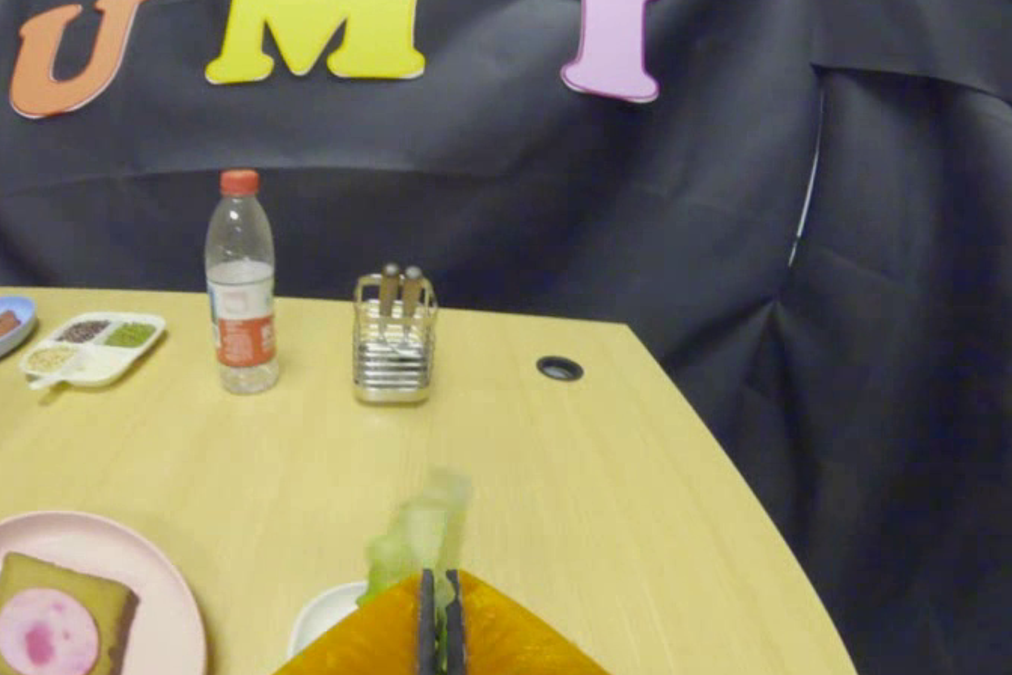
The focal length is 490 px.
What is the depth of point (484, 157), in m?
0.70
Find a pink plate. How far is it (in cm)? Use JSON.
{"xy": [164, 654], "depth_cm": 18.0}
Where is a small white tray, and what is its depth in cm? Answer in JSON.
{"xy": [321, 613], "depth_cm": 24.5}
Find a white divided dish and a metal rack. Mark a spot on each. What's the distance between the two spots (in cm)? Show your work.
White divided dish: pixel (94, 348), depth ≈ 44.8 cm
Metal rack: pixel (395, 342), depth ≈ 45.1 cm
Gap across the image ≈ 36.9 cm
Depth gap = 45.1 - 44.8 = 0.3 cm
Straight-line distance = sqrt(gap across the image^2 + depth gap^2) = sqrt(36.9^2 + 0.3^2) = 36.9 cm
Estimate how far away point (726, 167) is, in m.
0.68
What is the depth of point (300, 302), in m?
0.67
